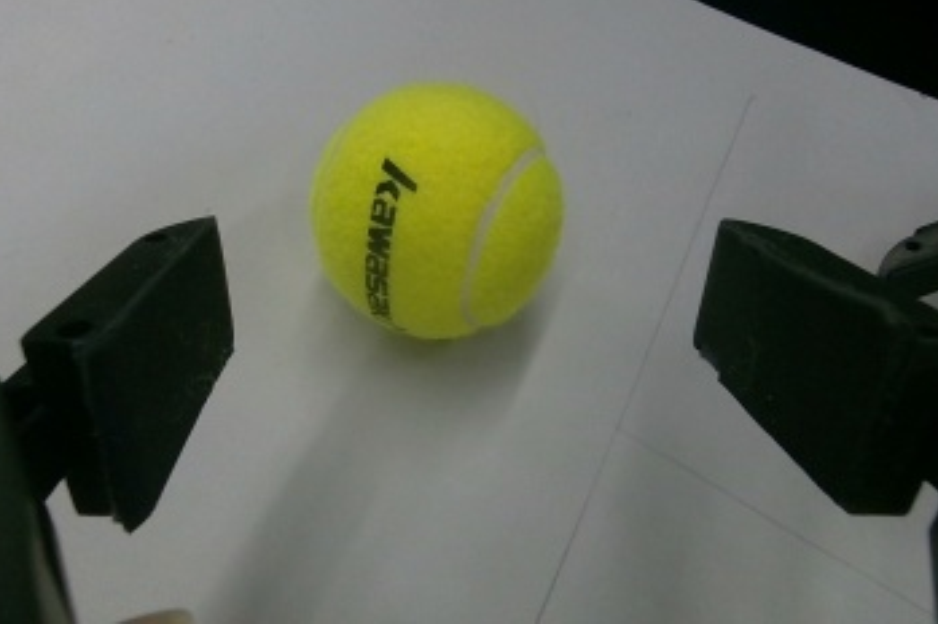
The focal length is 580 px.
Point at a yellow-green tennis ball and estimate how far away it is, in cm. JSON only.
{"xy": [436, 186], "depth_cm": 12.7}
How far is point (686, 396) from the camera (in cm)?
17.8
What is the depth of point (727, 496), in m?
0.162
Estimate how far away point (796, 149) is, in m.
0.247
